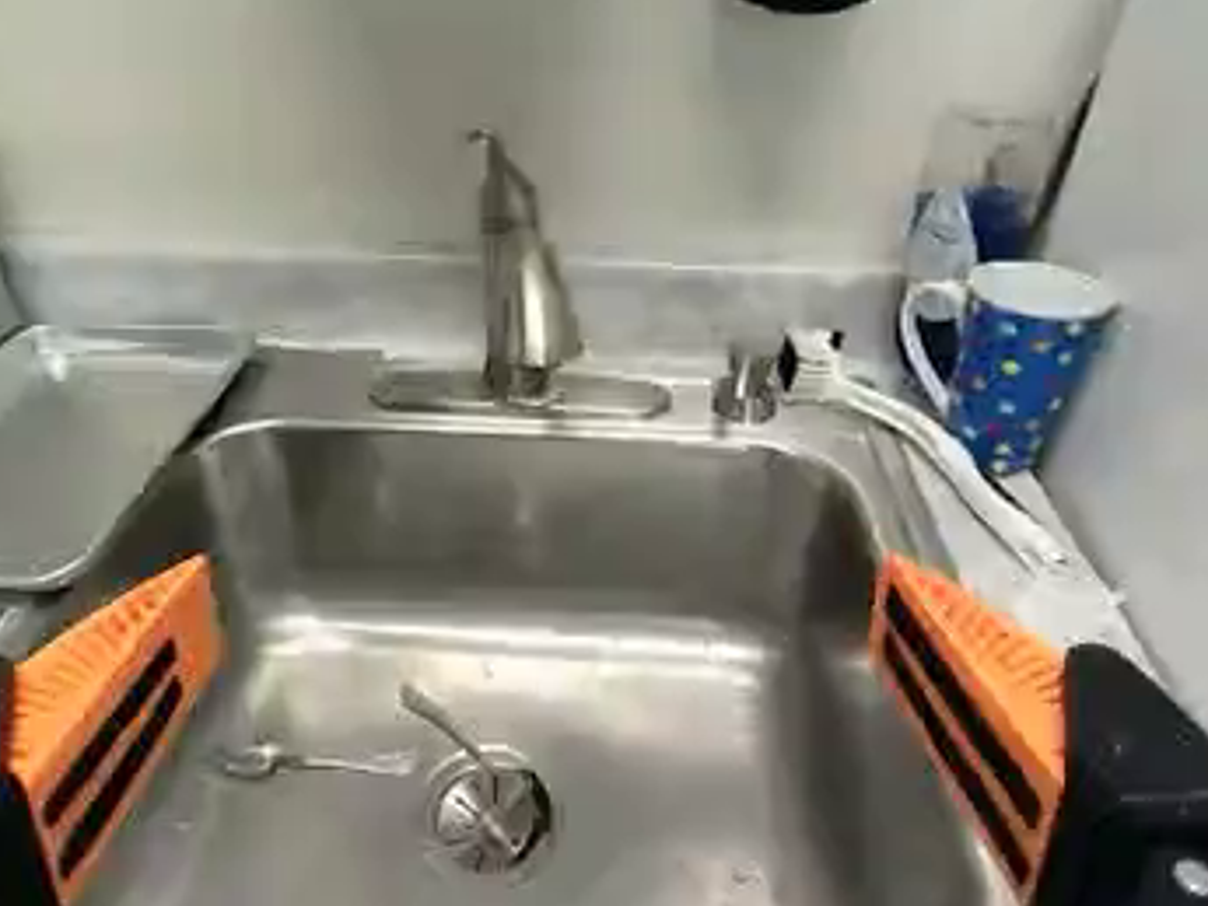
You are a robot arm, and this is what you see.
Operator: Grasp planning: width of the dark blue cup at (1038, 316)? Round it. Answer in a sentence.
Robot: The breadth of the dark blue cup at (1038, 316) is about 14 centimetres.
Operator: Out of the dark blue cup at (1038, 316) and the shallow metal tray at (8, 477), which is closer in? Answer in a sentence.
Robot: Of the dark blue cup at (1038, 316) and the shallow metal tray at (8, 477), the lower depth value goes to the dark blue cup.
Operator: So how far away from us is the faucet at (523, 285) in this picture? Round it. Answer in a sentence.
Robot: The range from the camera to the faucet at (523, 285) is 45 centimetres.
